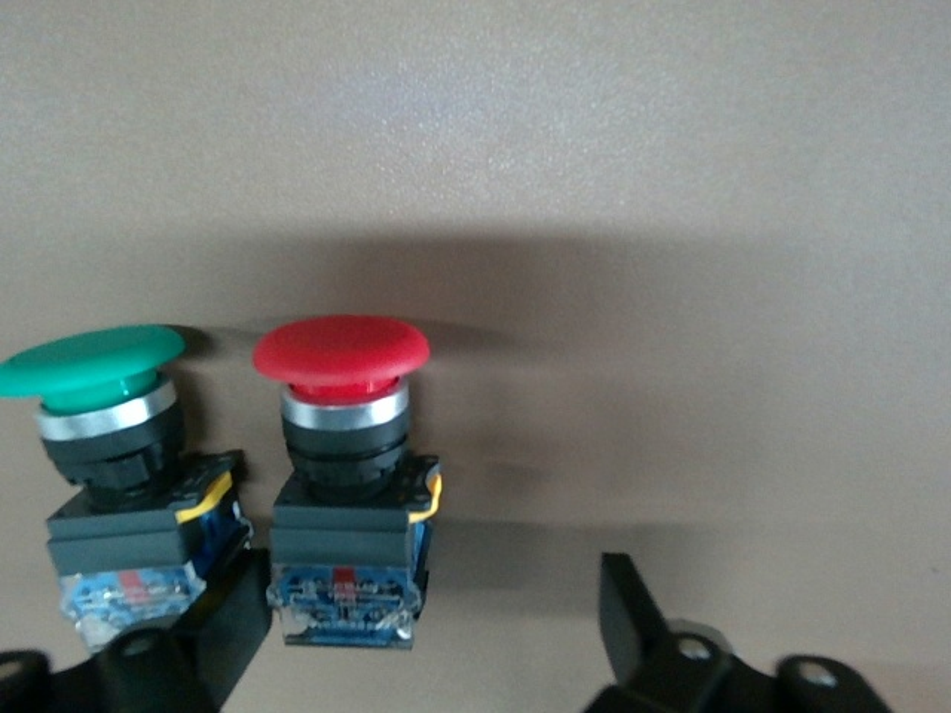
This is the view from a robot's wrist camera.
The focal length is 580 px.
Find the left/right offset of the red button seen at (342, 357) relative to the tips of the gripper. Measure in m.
Left: 0.019 m.

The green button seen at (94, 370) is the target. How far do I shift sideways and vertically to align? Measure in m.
Left: 0.072 m, up: 0.062 m.

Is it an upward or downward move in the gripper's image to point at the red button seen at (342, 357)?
Up.

